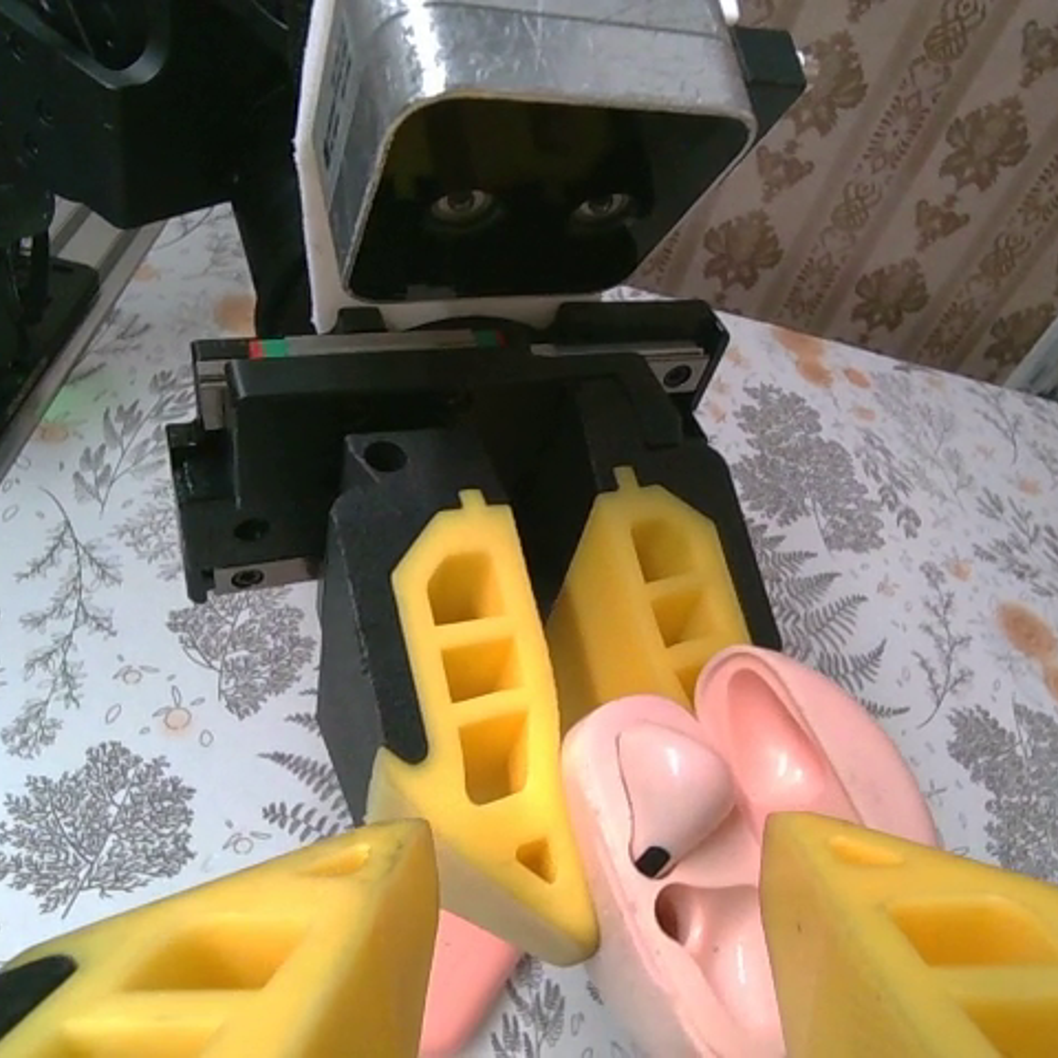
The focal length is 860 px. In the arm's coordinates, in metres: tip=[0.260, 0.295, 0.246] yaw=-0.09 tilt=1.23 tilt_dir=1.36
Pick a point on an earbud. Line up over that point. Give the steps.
Earbud: pixel (679, 787)
Where the gripper would land: (542, 927)
Gap right in the picture ≈ 0.012 m
Gap up in the picture ≈ 0.011 m
Picture right, in the arm's axes = (cos(yaw), sin(yaw)) = (cos(-0.09), sin(-0.09)) = (0.996, -0.090)
Picture up, in the arm's axes = (-sin(yaw), cos(yaw)) = (0.090, 0.996)
Move = gap right × picture right + gap up × picture up = 0.012 × (0.996, -0.090) + 0.011 × (0.090, 0.996) = (0.013, 0.010) m
Goal = tip + move = (0.260, 0.295) + (0.013, 0.010) = (0.273, 0.305) m
Distance to move = √(0.013² + 0.010²) = 0.016 m
Already lined up (within 0.02 m)? 0.016 < 0.02, so yes
